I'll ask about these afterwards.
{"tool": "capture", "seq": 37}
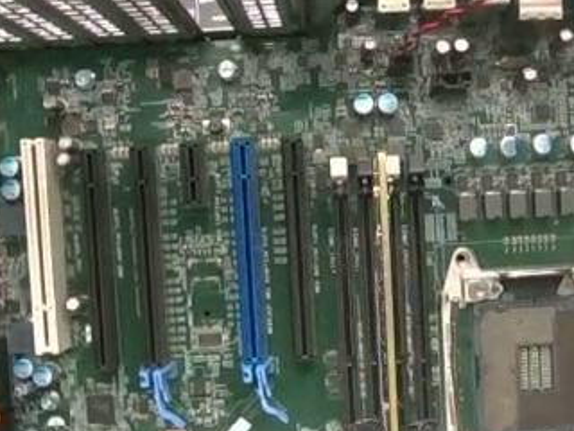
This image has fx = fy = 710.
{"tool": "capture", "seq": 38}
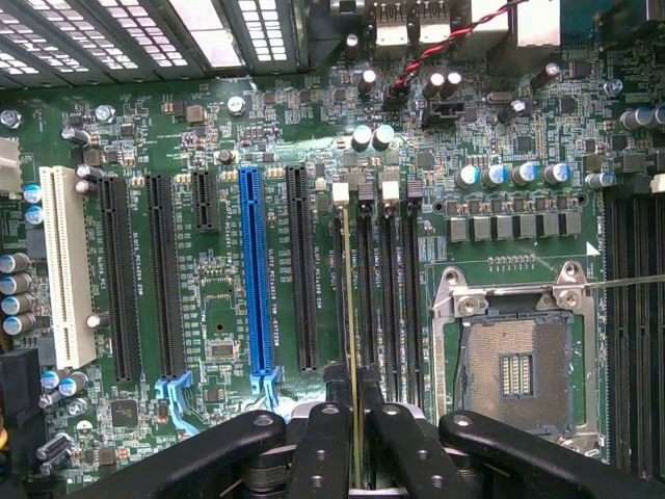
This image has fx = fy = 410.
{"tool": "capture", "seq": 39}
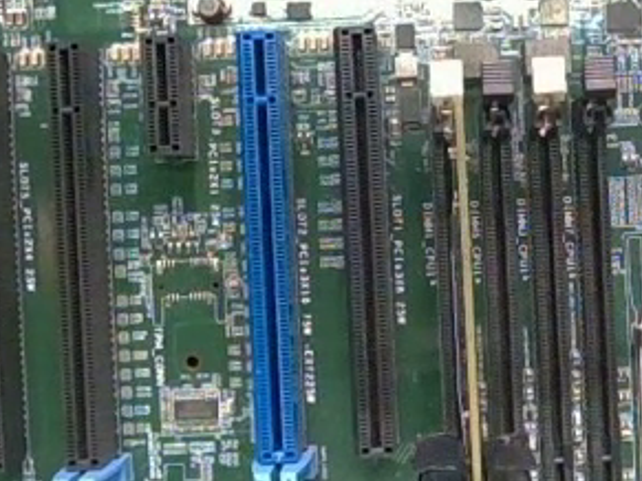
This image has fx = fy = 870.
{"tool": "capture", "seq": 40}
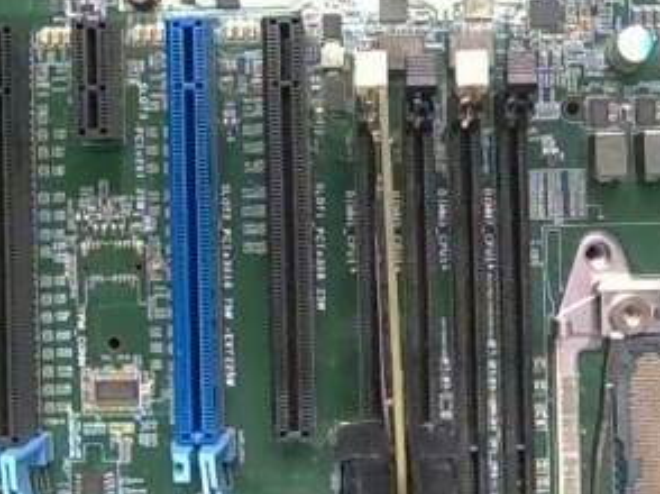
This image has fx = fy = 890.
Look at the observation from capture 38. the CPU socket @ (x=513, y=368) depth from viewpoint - 18.8 cm
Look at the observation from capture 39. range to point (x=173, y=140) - 18.7 cm
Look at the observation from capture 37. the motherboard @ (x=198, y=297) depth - 29.9 cm
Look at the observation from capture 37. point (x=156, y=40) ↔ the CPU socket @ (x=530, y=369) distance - 20.5 cm
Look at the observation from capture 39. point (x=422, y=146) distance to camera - 18.8 cm
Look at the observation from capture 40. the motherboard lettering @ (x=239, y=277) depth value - 19.7 cm
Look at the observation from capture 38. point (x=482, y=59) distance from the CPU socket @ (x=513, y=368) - 14.2 cm
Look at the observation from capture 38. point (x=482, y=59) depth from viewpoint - 18.3 cm
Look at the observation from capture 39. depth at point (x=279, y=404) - 18.8 cm
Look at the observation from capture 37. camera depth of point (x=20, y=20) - 26.0 cm
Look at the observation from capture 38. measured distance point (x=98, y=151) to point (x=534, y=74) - 20.0 cm
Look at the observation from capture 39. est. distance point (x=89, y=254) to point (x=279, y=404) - 5.3 cm
